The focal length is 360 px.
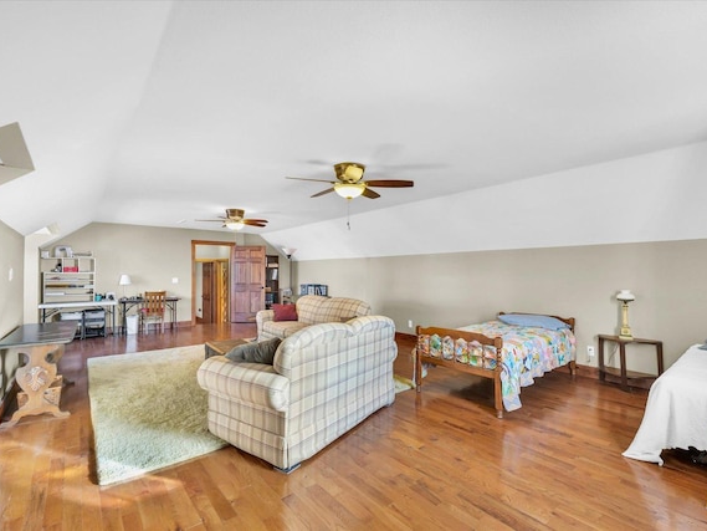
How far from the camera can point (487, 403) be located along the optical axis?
363 centimetres

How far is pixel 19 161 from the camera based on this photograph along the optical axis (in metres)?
2.37

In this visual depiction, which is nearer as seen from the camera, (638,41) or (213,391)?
(638,41)

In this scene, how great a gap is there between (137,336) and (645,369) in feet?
27.5

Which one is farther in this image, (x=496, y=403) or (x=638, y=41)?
(x=496, y=403)

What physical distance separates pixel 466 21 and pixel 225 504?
2.80 meters

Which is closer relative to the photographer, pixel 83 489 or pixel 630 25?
pixel 630 25

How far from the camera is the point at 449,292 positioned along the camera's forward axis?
6.15 meters

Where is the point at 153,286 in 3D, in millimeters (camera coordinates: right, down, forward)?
(-4530, 478, 8186)

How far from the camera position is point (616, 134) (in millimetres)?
2848

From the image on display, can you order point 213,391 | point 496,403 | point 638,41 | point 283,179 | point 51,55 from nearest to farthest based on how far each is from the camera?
point 51,55, point 638,41, point 213,391, point 496,403, point 283,179

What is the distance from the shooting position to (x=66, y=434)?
3.03 m

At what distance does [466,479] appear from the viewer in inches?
91.2

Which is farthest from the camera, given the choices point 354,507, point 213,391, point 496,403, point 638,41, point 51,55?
point 496,403

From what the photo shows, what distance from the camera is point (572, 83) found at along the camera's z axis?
2.08m

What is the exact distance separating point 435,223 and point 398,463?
12.8 ft

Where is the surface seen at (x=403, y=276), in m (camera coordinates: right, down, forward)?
(0.98, 0.22, 6.99)

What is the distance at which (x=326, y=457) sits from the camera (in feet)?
8.54

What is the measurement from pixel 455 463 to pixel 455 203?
11.5 feet

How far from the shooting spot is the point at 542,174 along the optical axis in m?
3.97

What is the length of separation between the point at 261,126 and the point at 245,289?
6747mm

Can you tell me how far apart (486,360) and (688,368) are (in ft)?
4.97

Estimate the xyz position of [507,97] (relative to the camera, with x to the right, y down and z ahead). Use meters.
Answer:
(0.98, -1.07, 2.25)
